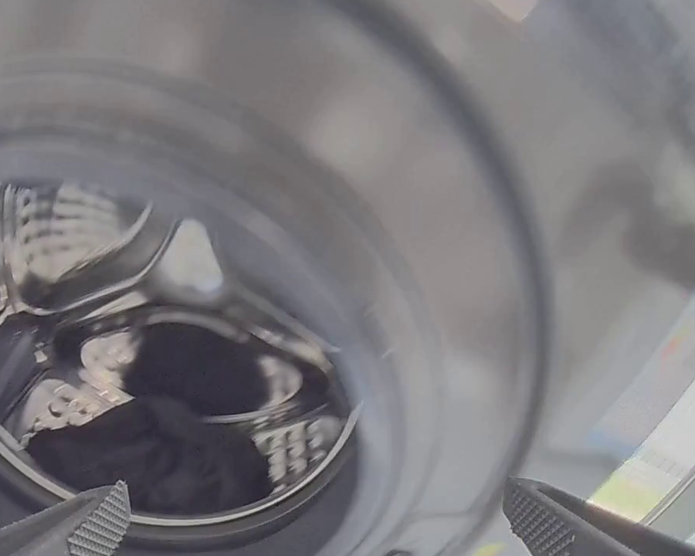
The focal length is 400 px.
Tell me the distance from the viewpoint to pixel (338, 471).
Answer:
21.0 centimeters.
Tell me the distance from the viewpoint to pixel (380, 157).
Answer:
12.7 centimeters.
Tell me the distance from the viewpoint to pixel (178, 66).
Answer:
10.7 centimeters.
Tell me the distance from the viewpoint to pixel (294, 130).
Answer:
12.1 centimeters.
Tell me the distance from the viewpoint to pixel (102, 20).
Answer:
9.7 centimeters.
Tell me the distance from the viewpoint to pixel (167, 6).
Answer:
9.8 centimeters.
